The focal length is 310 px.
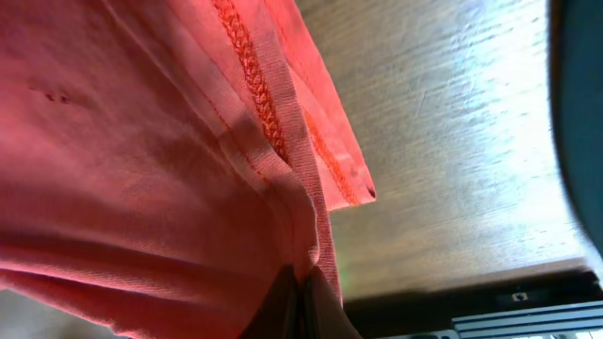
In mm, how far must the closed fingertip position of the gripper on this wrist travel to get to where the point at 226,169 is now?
79

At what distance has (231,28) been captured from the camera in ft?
0.379

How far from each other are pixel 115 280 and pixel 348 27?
20.4 cm

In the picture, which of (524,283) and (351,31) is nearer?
(351,31)

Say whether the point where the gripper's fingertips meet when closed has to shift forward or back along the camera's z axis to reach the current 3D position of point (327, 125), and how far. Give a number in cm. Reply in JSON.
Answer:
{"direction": "forward", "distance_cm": 4.8}

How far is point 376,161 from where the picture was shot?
0.160 meters

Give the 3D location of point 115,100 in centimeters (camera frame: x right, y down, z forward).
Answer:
(-8.5, -3.2, 14.1)

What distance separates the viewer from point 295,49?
0.395 feet

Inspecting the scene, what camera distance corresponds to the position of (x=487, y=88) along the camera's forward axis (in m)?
0.128

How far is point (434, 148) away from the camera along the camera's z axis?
0.152 meters

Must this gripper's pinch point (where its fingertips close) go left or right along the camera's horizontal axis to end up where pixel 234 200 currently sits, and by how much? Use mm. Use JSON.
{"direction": "left", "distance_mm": 35}

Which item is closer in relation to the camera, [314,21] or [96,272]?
[314,21]

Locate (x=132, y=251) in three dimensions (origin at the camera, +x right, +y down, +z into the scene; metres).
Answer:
(-0.106, 0.053, 0.194)

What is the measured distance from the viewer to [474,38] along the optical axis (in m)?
0.114

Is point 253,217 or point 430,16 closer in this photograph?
point 430,16

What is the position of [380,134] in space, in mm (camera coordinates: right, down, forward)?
(39, -17, 148)

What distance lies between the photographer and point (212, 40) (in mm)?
119

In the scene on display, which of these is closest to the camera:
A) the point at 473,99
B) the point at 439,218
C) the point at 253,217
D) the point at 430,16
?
the point at 430,16

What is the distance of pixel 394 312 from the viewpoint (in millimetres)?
272

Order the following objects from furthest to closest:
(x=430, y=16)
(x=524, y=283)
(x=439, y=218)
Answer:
(x=524, y=283) → (x=439, y=218) → (x=430, y=16)

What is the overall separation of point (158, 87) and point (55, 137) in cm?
7.4

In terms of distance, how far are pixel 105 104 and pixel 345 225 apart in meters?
0.150

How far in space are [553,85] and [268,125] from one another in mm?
119

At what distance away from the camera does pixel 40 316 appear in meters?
0.355

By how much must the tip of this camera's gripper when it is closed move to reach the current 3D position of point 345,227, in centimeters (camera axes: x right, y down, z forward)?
(3.1, 0.4, 10.6)

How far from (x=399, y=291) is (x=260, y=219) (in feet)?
0.522

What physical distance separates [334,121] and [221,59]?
55mm
